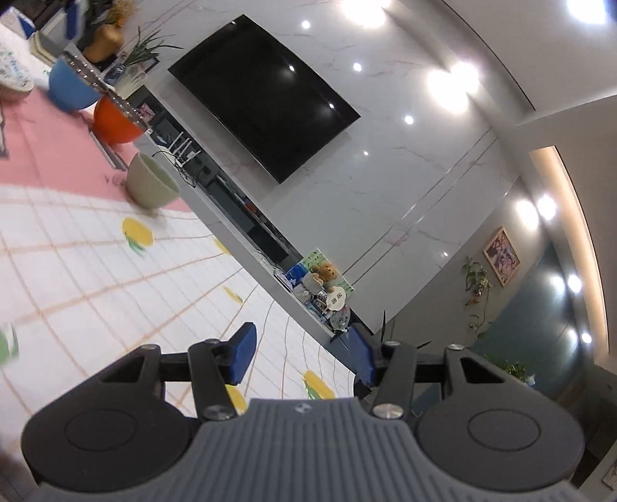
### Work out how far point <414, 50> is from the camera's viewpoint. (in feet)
5.5 feet.

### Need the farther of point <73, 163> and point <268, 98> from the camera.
Point <268, 98> is the farther one.

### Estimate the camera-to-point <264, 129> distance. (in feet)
Its depth is about 5.3 feet.

